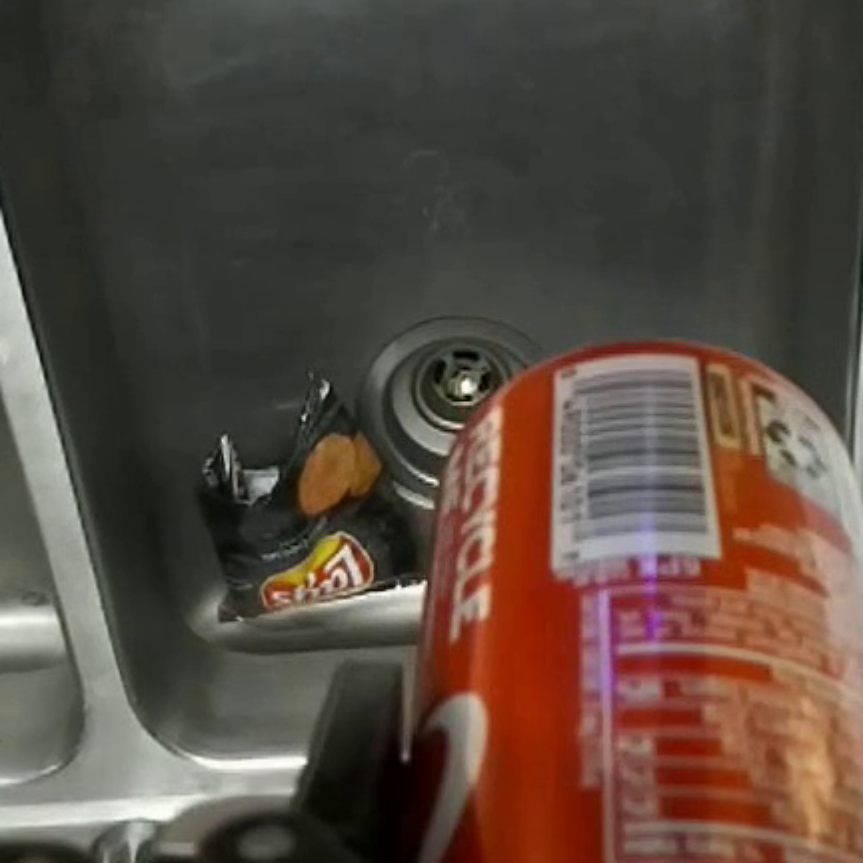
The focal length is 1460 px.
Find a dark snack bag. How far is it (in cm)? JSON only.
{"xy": [312, 536], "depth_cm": 77.3}
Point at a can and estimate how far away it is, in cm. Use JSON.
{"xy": [666, 812], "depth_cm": 12.6}
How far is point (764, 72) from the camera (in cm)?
68.2
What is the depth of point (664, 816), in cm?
12.6
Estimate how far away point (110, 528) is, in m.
0.72
